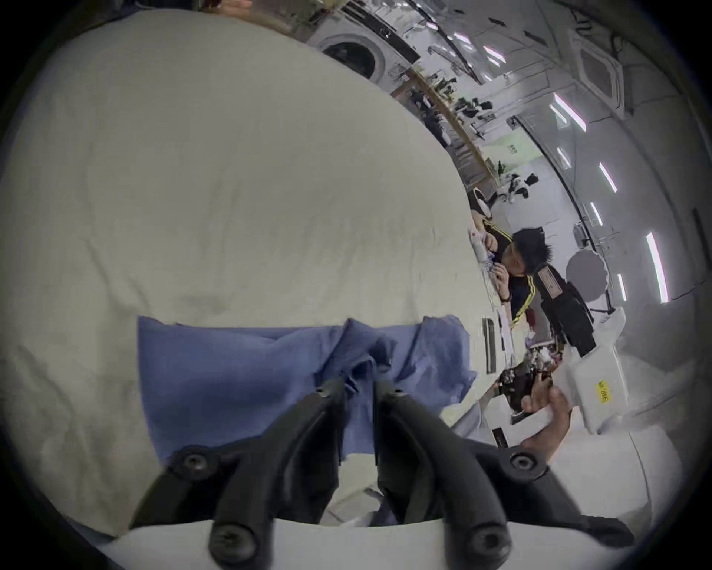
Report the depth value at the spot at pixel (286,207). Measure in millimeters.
216 millimeters
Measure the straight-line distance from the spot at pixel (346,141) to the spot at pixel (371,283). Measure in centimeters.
26.9 centimeters
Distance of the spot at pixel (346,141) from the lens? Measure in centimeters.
33.1 centimeters
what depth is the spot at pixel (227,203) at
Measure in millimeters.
170 millimeters
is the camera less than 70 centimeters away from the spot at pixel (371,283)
yes
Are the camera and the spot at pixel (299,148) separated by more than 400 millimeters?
no
